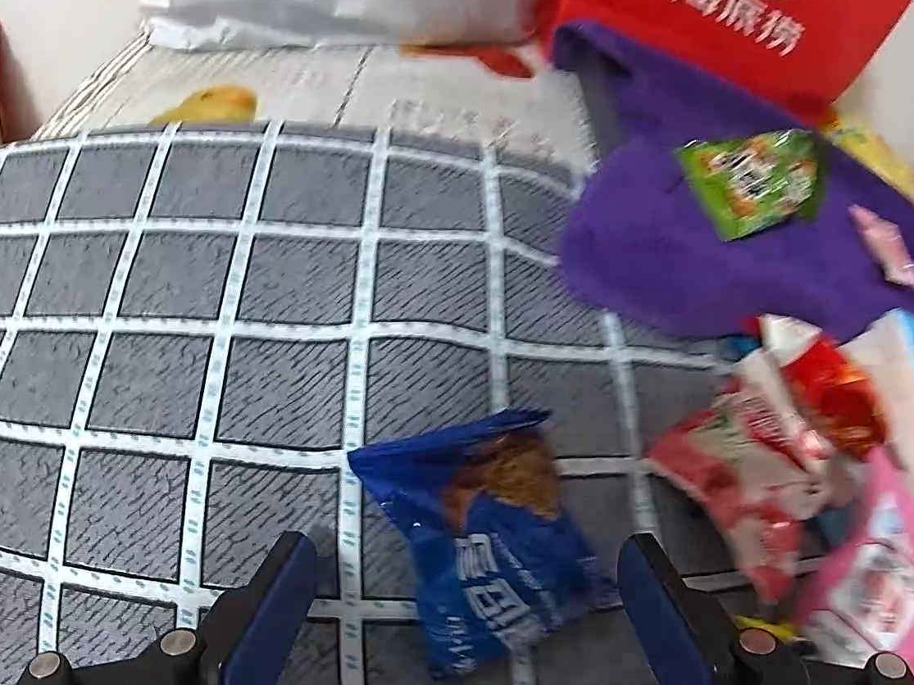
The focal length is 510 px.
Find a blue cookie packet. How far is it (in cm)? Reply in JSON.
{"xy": [507, 566], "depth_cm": 11.3}
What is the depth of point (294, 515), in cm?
12.0
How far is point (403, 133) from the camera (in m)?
0.179
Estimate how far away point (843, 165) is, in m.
0.279
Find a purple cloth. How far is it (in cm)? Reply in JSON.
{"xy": [643, 252], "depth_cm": 15.3}
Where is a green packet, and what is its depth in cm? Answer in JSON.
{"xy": [757, 182], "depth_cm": 20.2}
